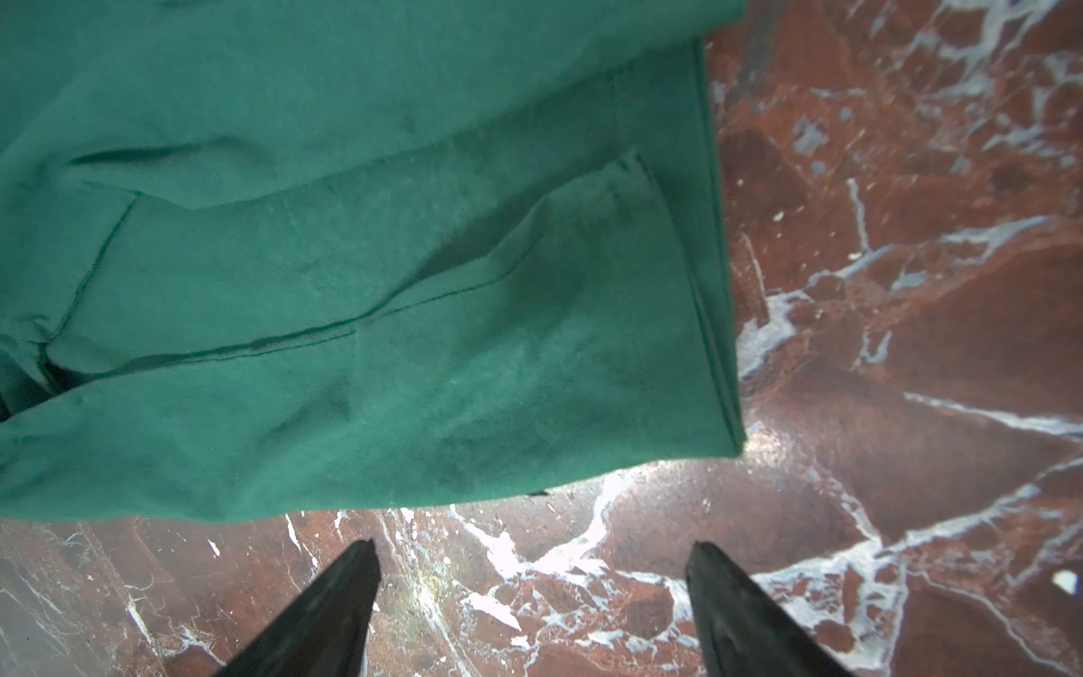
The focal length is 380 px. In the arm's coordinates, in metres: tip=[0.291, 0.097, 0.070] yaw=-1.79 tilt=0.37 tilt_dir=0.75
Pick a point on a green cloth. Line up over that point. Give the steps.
Green cloth: pixel (362, 280)
Going straight down, the gripper lands at: (566, 450)
Offset right in the image ≈ -0.087 m
Offset up in the image ≈ 0.055 m
Image right, in the arm's axes = (cos(yaw), sin(yaw)) = (cos(-1.79), sin(-1.79)) = (-0.217, -0.976)
Image up, in the arm's axes = (-sin(yaw), cos(yaw)) = (0.976, -0.217)
Move = offset right × image right + offset up × image up = -0.087 × (-0.217, -0.976) + 0.055 × (0.976, -0.217) = (0.073, 0.073) m
Target = tip + move = (0.291, 0.097) + (0.073, 0.073) = (0.364, 0.170) m
Distance to move = √(0.073² + 0.073²) = 0.103 m
Already lined up (within 0.02 m)? 0.103 ≥ 0.02, so no
